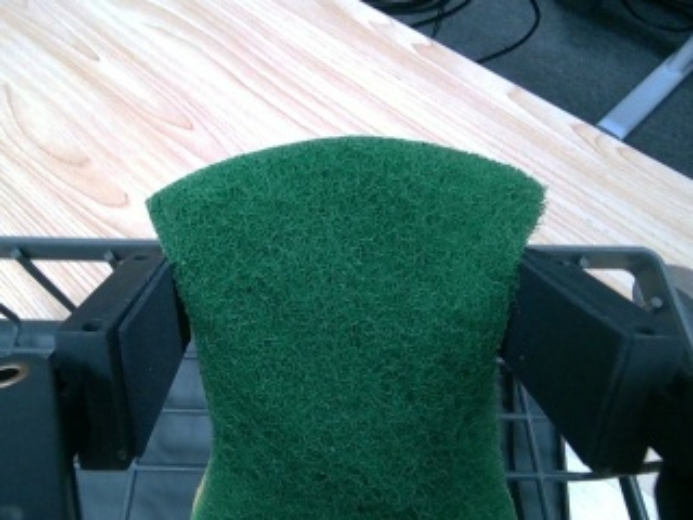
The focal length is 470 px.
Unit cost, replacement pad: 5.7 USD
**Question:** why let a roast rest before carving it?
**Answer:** Resting lets the juices settle back into the meat, so less runs out when you cut it.

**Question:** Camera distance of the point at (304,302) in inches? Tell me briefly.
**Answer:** Its depth is about 3.4 inches.

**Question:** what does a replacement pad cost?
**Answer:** A replacement pad costs 5.7 USD.

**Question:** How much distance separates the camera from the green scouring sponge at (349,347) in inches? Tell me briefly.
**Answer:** It's 3.4 inches away.

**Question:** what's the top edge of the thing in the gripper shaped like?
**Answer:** It's a smooth arc that curves upward in the middle.

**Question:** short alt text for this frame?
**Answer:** Green scouring pad held between black gripper jaws

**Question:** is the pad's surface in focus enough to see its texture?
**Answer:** Yes, the fibrous texture is clearly visible.

